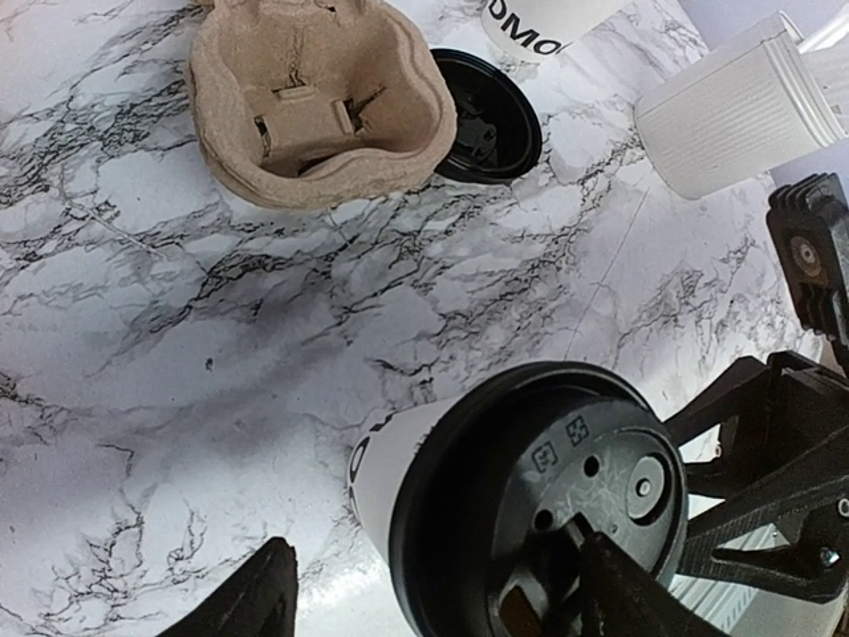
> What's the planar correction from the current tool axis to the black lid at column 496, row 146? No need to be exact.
0.04 m right, 0.08 m up
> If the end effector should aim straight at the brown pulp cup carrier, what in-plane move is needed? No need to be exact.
0.05 m left, 0.10 m up
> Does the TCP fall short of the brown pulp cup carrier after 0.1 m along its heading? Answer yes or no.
yes
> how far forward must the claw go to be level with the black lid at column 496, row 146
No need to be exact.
0.21 m
